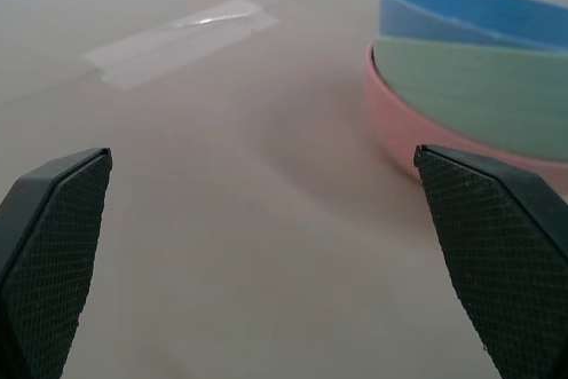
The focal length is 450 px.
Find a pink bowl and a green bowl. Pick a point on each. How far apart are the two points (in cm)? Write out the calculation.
Pink bowl: at (400, 126), depth ≈ 22.6 cm
Green bowl: at (519, 102), depth ≈ 19.0 cm
Difference in the image plane ≈ 3.9 cm
Depth difference = 22.6 − 19.0 = 3.6 cm
Total distance = √(difference in the image plane² + depth difference²) = √(3.9² + 3.6²) = 5.3 cm
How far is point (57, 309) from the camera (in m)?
0.07
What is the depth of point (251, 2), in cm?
43.9
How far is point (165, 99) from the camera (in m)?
0.30
